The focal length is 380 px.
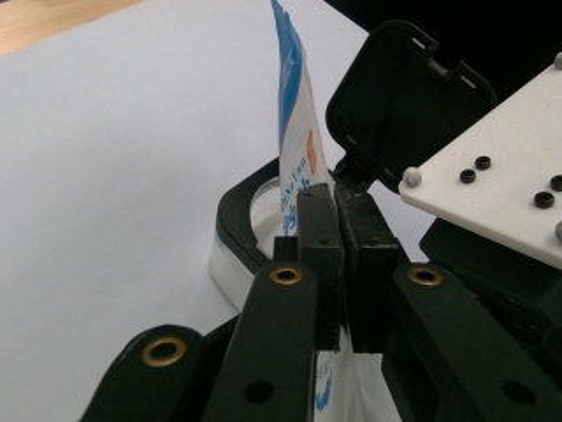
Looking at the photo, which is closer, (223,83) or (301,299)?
(301,299)

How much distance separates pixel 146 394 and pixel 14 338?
0.704ft

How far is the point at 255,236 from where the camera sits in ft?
0.622

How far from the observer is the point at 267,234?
19.7 centimetres

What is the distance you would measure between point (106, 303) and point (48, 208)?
7.9 cm

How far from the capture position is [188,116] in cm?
32.2

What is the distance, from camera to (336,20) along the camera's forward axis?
17.47 inches

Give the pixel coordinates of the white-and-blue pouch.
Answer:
(294, 132)

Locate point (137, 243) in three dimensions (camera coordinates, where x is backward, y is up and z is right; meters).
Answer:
(-0.259, -0.022, -0.096)

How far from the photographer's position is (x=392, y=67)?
7.33 inches

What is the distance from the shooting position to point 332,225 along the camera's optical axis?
0.093 metres

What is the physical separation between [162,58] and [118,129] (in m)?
0.091

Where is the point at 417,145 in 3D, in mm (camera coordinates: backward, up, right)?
(-195, 34, 70)

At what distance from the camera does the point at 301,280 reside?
74 mm

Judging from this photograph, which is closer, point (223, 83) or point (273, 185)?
point (273, 185)

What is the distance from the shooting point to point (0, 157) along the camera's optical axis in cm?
26.8

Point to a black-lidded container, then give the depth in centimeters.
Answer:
[387,97], 19.4 centimeters

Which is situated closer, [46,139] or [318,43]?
[46,139]
